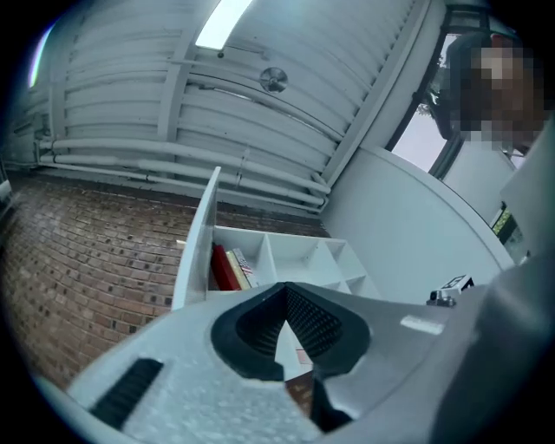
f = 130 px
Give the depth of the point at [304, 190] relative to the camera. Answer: About 69.1 in.
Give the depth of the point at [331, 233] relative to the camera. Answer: About 61.7 in.
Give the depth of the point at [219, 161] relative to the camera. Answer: About 37.2 in.
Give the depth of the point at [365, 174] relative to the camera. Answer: About 48.8 in.
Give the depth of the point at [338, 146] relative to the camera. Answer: About 57.6 in.
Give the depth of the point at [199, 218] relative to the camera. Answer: About 9.2 in.
